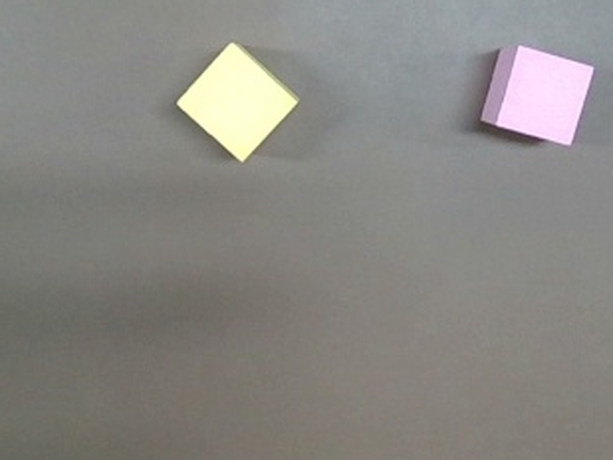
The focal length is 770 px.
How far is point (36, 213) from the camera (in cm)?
61.6
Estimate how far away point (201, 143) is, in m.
0.613
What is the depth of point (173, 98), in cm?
60.6
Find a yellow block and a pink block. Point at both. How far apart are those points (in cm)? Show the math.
Yellow block: at (237, 100), depth ≈ 55.0 cm
Pink block: at (536, 94), depth ≈ 55.8 cm
Offset in the image plane ≈ 21.6 cm
Depth offset = 55.8 − 55.0 = 0.8 cm
Distance = √(offset in the image plane² + depth offset²) = √(21.6² + 0.8²) = 21.6 cm
